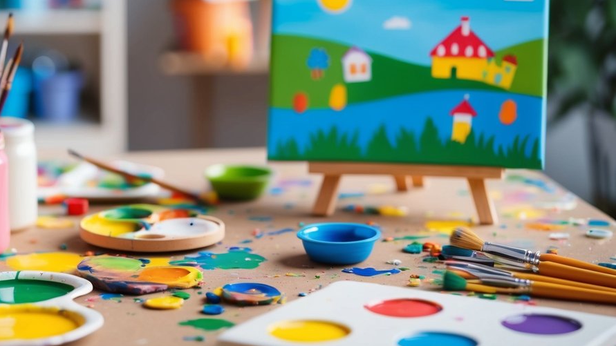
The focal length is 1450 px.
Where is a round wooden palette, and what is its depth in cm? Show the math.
Pixel: (151, 229)
Opposite edges: (80, 228), (225, 231)
Size in pixels = sqrt((225 - 80)^2 + (231 - 228)^2) = 145 px
Physical size ≈ 14.0 cm
Distance from the camera = focal length * physical size / size in pixels = 1450 * 14.0 / 145 = 140.0 cm
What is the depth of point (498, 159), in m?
1.505
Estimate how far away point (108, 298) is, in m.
1.231
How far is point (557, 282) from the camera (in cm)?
123.5
